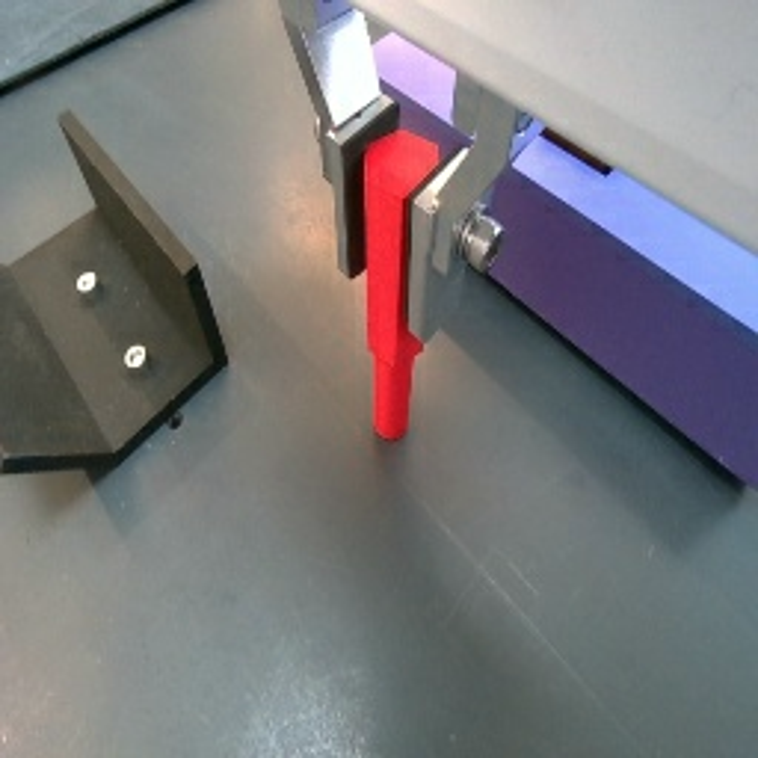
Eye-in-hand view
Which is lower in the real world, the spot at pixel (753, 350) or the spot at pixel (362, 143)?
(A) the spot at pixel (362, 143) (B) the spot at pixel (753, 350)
(B) the spot at pixel (753, 350)

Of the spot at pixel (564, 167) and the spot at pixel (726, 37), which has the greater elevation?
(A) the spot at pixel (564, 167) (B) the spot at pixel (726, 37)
(B) the spot at pixel (726, 37)

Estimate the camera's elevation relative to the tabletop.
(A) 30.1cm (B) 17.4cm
(B) 17.4cm

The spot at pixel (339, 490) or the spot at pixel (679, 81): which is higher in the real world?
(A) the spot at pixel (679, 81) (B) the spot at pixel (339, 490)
(A) the spot at pixel (679, 81)

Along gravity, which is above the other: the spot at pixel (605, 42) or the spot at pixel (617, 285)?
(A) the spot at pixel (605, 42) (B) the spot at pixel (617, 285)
(A) the spot at pixel (605, 42)

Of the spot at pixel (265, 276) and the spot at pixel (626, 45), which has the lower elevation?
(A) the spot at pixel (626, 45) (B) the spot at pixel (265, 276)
(B) the spot at pixel (265, 276)

